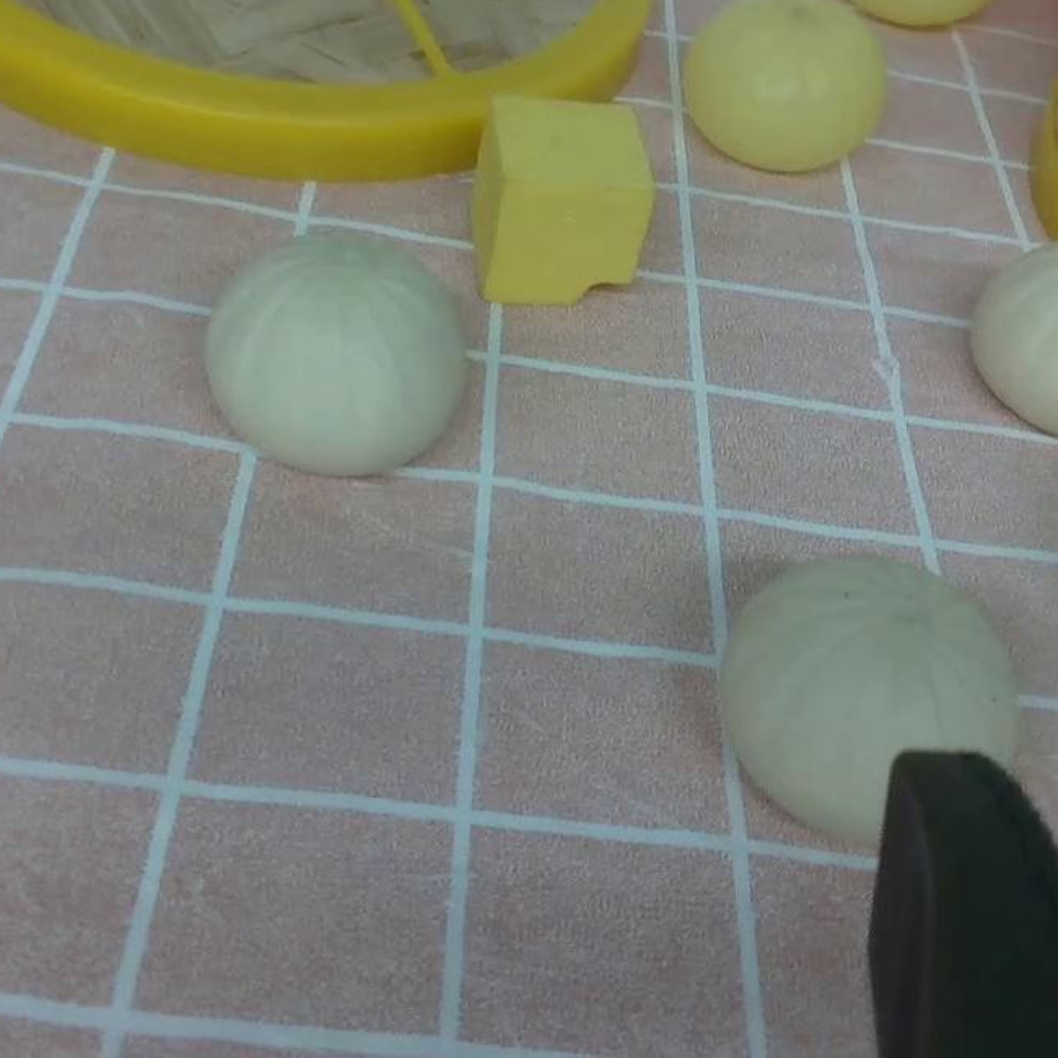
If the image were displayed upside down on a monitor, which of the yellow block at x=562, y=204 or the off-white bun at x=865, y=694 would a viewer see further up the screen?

The off-white bun

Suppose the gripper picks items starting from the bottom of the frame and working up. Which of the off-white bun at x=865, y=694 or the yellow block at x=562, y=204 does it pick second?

The yellow block

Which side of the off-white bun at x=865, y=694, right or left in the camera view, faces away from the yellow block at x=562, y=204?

Right

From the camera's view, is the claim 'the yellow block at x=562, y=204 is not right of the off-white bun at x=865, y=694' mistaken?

No

